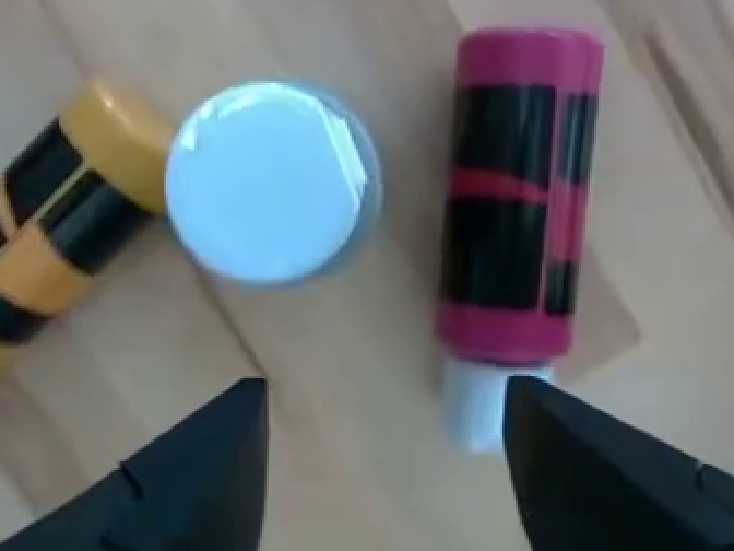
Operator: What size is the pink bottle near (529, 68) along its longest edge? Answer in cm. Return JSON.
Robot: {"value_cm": 10.0}
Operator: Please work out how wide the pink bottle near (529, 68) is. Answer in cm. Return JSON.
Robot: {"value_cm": 3.1}
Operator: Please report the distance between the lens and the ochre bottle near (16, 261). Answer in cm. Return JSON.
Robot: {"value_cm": 16.5}
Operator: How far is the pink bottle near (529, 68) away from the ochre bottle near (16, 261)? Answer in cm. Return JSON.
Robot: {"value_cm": 12.5}
